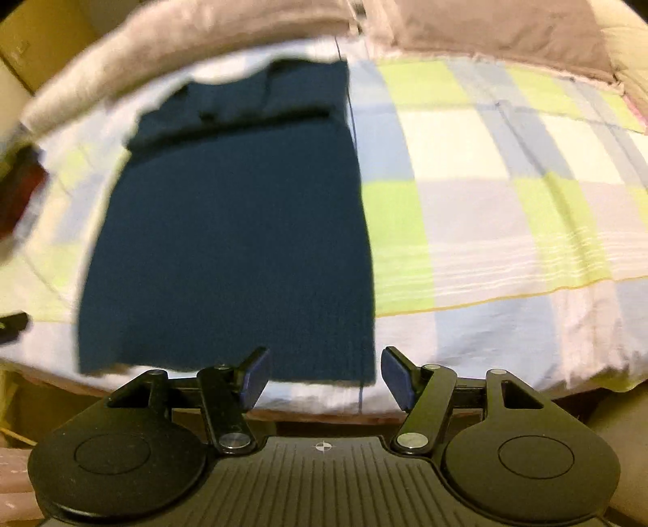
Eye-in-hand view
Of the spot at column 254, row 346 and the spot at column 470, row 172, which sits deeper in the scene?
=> the spot at column 470, row 172
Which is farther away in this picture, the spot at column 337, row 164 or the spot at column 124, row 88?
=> the spot at column 124, row 88
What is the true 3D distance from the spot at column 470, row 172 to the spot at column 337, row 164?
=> 17.6 cm
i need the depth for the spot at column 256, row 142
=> 40.3 cm
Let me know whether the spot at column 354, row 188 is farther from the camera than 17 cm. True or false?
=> true
